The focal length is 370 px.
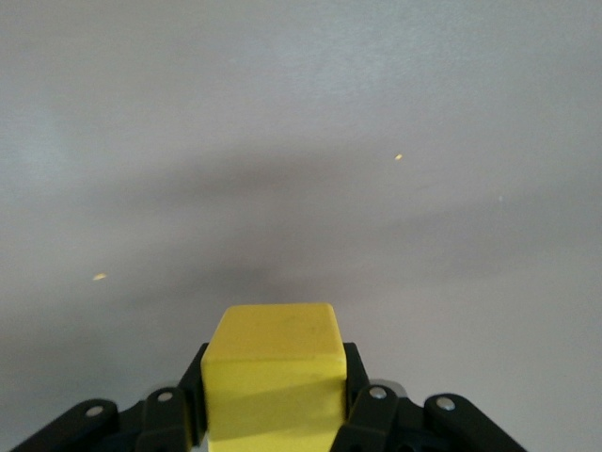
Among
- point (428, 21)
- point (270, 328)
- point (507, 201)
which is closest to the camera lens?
point (270, 328)

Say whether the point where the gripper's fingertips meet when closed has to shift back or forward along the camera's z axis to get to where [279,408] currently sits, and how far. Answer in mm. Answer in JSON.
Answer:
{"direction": "back", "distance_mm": 40}

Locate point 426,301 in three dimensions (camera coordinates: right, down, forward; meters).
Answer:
(0.099, 0.060, 0.291)

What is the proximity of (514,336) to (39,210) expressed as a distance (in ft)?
1.279

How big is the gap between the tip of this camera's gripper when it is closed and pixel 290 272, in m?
0.124

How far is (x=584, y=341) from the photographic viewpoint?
30.0 cm

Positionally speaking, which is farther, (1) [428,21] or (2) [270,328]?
(1) [428,21]

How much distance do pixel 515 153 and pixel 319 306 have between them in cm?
19.1

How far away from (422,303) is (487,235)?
72 mm

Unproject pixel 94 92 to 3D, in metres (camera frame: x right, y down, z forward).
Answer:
(-0.144, -0.093, 0.248)

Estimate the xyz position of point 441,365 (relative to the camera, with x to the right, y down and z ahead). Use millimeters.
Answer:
(118, 118, 309)

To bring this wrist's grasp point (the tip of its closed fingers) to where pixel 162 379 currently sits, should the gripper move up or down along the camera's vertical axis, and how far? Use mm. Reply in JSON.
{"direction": "down", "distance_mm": 73}

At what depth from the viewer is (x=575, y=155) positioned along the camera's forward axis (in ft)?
0.837

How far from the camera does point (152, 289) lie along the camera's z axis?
0.959 ft

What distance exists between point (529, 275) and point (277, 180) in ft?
0.687

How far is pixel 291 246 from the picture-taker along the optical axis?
279 mm

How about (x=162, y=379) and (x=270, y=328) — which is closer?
(x=270, y=328)

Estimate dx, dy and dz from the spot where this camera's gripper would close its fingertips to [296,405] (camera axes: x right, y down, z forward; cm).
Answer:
(0.9, 0.1, -3.9)

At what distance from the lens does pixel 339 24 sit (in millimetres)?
233

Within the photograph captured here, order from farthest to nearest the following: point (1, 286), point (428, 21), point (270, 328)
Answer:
point (1, 286) > point (428, 21) > point (270, 328)

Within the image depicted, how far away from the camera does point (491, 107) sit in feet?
0.809

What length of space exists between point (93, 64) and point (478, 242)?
0.990ft

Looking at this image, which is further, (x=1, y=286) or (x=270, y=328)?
(x=1, y=286)

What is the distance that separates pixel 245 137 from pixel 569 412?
366 mm

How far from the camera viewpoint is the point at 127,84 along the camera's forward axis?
0.246m

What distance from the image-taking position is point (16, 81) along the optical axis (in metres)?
0.247

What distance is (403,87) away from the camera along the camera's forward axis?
24.4 cm
